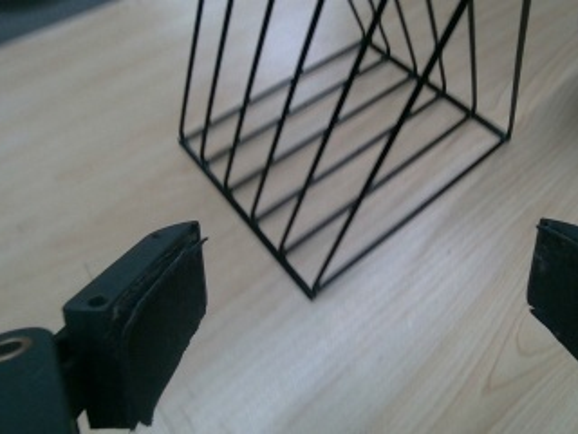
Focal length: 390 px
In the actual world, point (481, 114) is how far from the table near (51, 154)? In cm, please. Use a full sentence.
Going straight from point (481, 114) to the table near (51, 154) covers 32.7 cm.
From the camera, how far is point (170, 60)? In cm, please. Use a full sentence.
Point (170, 60) sits 35.5 cm from the camera.
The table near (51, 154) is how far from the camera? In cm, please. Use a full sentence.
In camera coordinates, the table near (51, 154) has a depth of 30.5 cm.
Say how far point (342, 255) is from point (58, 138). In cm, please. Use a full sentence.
Between point (342, 255) and point (58, 138), the distance is 23.5 cm.
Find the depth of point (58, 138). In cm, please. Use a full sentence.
The estimated depth of point (58, 138) from the camera is 31.4 cm.
